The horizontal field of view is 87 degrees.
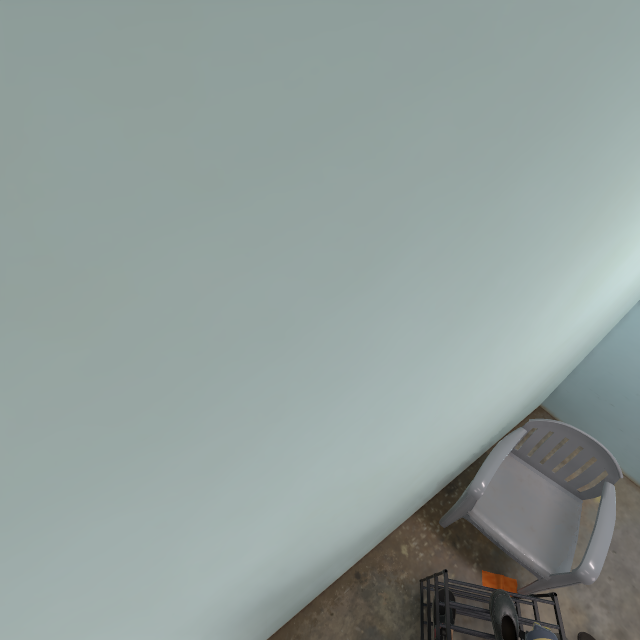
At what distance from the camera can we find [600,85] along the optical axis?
251mm

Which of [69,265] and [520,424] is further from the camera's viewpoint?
[520,424]

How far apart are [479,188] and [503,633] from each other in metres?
1.736

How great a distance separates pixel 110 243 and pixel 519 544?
2141mm

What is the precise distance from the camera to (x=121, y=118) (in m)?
0.107

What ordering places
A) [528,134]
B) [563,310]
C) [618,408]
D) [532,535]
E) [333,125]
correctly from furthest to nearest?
[618,408]
[532,535]
[563,310]
[528,134]
[333,125]

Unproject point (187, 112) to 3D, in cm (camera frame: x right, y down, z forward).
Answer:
(-4.6, -7.2, 11.5)

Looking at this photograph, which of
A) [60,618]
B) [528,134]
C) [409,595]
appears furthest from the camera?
[409,595]

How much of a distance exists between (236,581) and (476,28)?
0.760m

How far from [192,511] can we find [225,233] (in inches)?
11.06

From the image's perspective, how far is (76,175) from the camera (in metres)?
0.109

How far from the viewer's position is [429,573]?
6.234 ft

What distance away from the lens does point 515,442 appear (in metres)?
1.708

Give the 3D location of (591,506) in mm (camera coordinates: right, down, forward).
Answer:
(1686, 1158, 2069)

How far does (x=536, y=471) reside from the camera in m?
1.831

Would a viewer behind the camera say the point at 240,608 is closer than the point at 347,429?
No

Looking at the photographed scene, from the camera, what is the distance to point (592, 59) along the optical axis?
226 mm

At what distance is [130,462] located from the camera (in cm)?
21.6

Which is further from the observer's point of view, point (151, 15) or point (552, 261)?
point (552, 261)

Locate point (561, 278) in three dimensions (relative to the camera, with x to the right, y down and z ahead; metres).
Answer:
(0.393, -0.067, 0.542)

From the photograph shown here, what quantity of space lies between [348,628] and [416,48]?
2394mm

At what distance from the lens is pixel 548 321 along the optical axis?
702mm

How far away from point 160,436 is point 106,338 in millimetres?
94
